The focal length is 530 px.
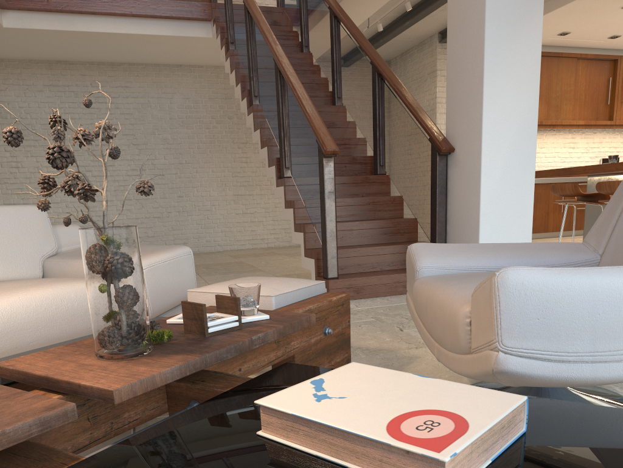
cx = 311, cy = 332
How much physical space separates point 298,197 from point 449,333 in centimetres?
336

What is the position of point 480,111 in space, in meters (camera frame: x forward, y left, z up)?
(3.52, -1.12, 1.47)

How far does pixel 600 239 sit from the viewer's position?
1.88 m

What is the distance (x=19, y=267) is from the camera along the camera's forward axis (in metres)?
2.57

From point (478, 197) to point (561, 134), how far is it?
6352mm

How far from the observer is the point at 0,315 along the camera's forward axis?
1834 millimetres

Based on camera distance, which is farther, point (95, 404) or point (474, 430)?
point (95, 404)

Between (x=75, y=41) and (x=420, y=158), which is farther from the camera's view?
(x=75, y=41)

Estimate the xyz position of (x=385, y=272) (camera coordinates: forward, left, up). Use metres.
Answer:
(4.09, -0.57, 0.47)

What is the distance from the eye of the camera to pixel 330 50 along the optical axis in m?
5.65

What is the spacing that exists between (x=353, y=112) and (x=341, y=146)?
1.43 ft

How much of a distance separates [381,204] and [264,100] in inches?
61.6

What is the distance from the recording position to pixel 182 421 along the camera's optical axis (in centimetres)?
89

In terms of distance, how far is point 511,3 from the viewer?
3405 mm

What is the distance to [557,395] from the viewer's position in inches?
65.4

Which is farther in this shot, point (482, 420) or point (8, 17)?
point (8, 17)

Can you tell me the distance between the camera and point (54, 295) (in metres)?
2.01

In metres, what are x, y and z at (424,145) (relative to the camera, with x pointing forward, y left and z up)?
(4.11, -0.88, 1.45)

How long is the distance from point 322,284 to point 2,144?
7606 mm

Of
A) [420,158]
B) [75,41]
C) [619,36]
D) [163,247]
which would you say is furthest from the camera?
[619,36]

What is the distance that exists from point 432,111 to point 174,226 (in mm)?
4415

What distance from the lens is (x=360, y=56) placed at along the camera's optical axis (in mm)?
4992

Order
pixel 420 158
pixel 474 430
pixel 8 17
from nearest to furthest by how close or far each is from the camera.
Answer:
pixel 474 430 → pixel 420 158 → pixel 8 17
